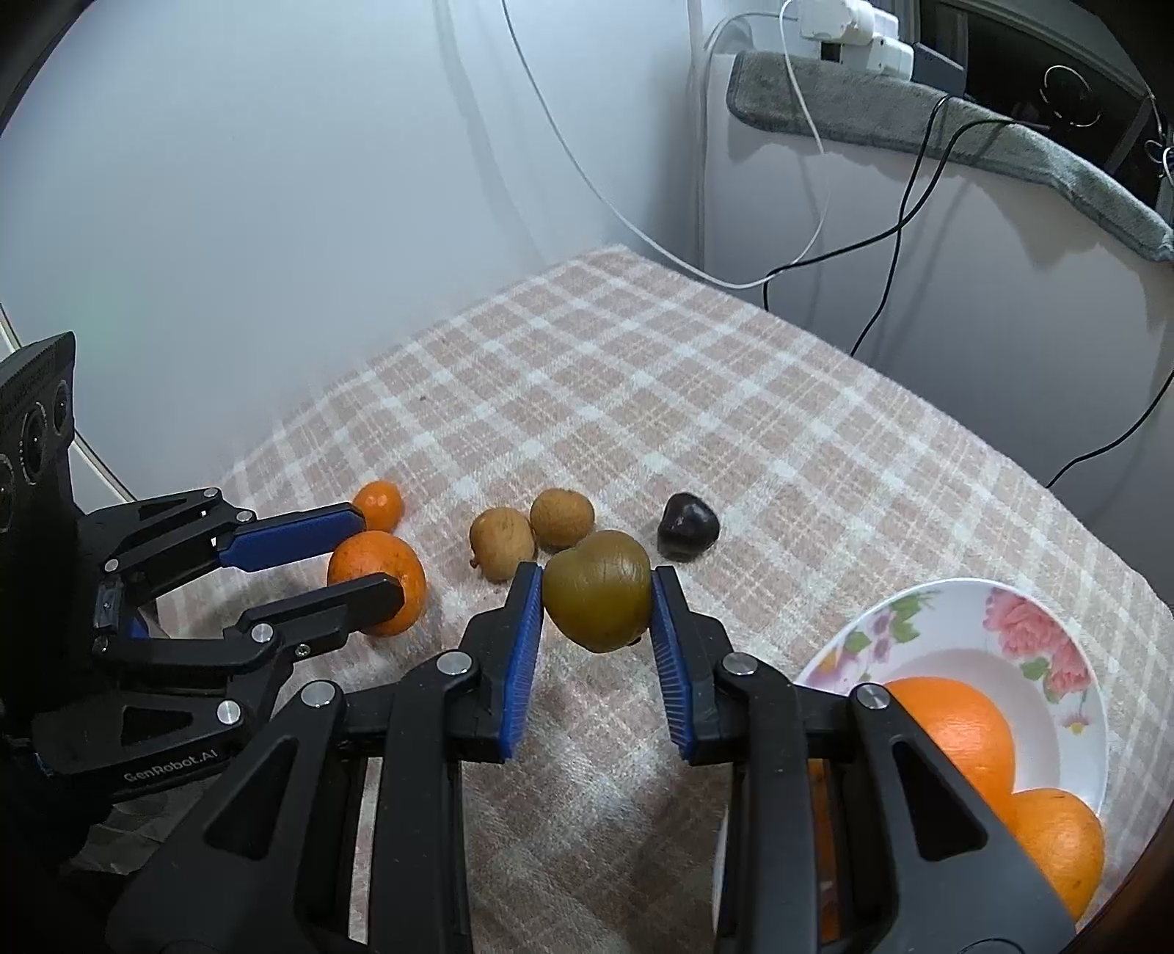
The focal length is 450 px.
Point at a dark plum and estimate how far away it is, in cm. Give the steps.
Position in the image: (687, 525)
Endpoints: (661, 520), (717, 540)
Apparent span = √((717 - 661)² + (540 - 520)²) = 59 px
True span ≈ 2.4 cm
Distance from the camera = focal length · true span / apparent span = 450 · 2.4 / 59 = 18.3 cm
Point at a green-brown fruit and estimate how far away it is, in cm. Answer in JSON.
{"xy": [597, 588], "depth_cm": 11.0}
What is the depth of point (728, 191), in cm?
40.6
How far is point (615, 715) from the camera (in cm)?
14.2
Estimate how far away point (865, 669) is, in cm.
11.8
